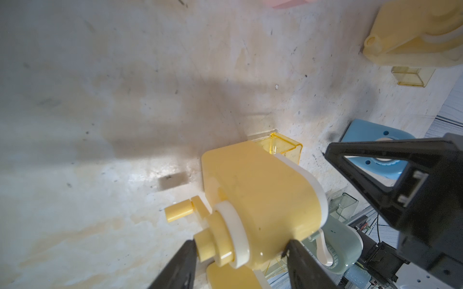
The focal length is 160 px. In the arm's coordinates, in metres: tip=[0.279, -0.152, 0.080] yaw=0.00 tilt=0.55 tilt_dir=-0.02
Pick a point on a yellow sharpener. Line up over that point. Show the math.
Yellow sharpener: pixel (260, 190)
Spot straight below the gripper: (234, 240)
Error right in the image ≈ 0.020 m
Error up in the image ≈ 0.024 m
Image right, in the arm's axes = (cos(yaw), sin(yaw)) = (cos(0.00), sin(0.00)) = (1.000, 0.000)
Image up, in the arm's axes = (-sin(yaw), cos(yaw)) = (0.000, 1.000)
Move = error right × image right + error up × image up = 0.020 × (1.000, 0.000) + 0.024 × (0.000, 1.000) = (0.020, 0.024) m
Target = tip + move = (0.279, -0.152) + (0.020, 0.024) = (0.299, -0.128) m
Distance to move = √(0.020² + 0.024²) = 0.031 m
Already lined up (within 0.02 m)? 0.031 ≥ 0.02, so no
